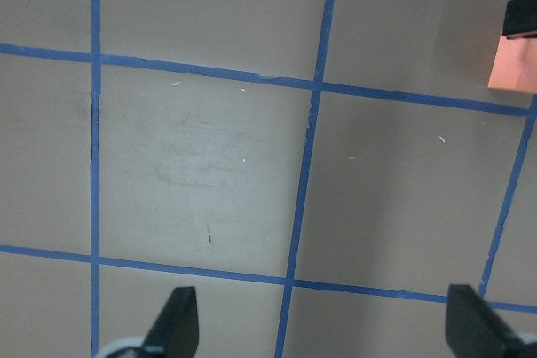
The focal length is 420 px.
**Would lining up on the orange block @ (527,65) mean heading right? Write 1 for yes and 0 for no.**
1

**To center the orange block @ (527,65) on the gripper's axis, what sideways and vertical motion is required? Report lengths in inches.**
8.0 inches to the right / 4.2 inches up

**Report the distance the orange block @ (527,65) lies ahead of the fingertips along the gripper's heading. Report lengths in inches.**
10.1 inches

